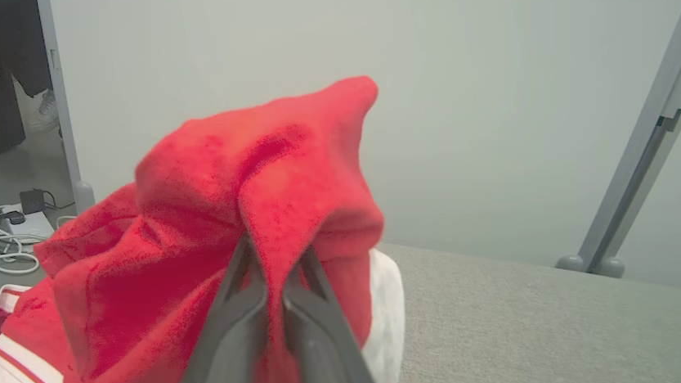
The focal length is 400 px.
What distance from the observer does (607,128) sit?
667 millimetres

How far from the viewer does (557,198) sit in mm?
718

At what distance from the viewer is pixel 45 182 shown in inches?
51.79

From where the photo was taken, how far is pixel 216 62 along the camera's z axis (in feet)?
2.21

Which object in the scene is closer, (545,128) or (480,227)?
(545,128)

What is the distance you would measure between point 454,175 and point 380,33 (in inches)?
10.37

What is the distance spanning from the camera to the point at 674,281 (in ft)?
2.50

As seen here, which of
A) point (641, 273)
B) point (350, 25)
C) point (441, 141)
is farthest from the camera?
point (641, 273)

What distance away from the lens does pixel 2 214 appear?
1.06m

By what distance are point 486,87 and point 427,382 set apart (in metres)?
0.51

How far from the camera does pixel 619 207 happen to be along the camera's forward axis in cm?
72.7

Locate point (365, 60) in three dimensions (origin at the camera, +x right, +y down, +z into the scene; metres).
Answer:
(0.037, -0.207, 0.656)

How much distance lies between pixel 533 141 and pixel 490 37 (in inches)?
7.01

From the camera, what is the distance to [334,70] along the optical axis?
2.178ft

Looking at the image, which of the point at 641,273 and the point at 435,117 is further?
the point at 641,273

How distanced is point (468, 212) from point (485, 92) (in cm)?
20.5

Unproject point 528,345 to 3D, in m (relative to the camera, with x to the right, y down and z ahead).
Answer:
(0.146, 0.121, 0.328)

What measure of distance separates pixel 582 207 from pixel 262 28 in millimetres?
606

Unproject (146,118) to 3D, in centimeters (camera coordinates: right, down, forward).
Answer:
(-36.5, -14.0, 72.2)

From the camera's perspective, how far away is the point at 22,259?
0.95m

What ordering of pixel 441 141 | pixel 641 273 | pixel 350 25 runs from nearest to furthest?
pixel 350 25 < pixel 441 141 < pixel 641 273

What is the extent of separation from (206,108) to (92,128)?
9.96 inches

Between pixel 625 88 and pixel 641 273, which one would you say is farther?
pixel 641 273
